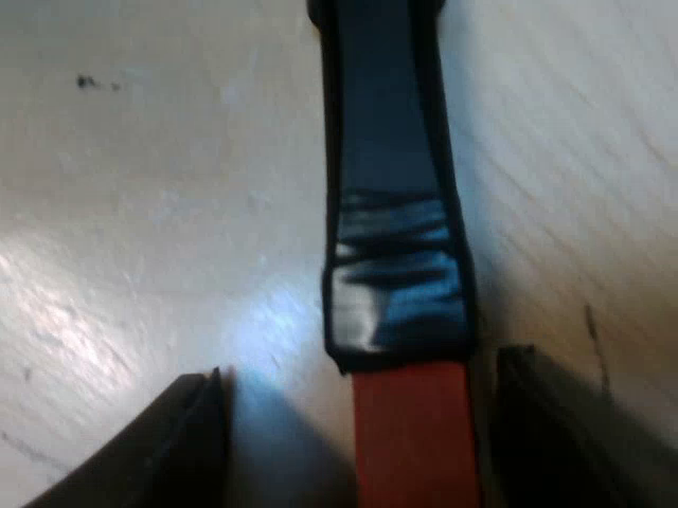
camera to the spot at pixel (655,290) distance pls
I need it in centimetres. Approx. 13 cm.
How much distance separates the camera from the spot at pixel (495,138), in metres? Approx. 0.13 m.
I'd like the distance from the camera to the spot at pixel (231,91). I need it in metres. Approx. 0.13 m.
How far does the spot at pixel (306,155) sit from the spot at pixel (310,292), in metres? Approx. 0.03 m.
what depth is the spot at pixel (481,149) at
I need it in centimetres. Approx. 13 cm.
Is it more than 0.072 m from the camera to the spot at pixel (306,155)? Yes.
